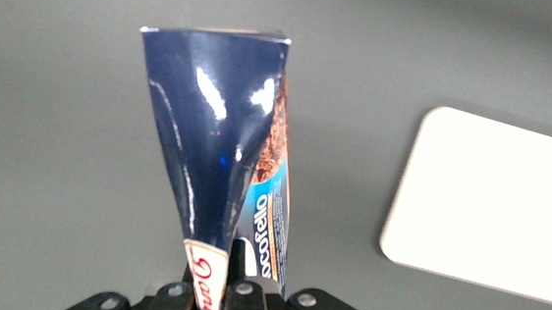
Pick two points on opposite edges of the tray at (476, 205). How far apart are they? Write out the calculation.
Physical size ≈ 23.7 cm
Edges: (464, 281), (505, 123)
Size in pixels = √((505 − 464)² + (281 − 123)²) = 163 px
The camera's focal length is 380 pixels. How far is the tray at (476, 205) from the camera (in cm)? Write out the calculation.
Depth = focal length × physical size / size in pixels = 380 × 23.7 / 163 = 55.3 cm
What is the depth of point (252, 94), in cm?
11.1
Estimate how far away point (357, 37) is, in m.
0.479
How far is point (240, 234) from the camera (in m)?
0.158
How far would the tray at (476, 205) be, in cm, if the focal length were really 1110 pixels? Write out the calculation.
Depth = focal length × physical size / size in pixels = 1110 × 23.7 / 163 = 161.4 cm
